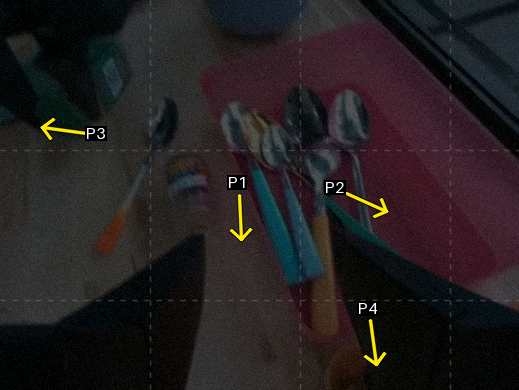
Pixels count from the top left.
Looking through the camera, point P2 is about 12.3 inches away.
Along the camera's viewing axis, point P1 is 12.0 inches out.
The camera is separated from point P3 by 11.3 inches.
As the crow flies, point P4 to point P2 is 9.3 inches.
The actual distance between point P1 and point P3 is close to 7.6 inches.
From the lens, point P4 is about 3.6 inches away.
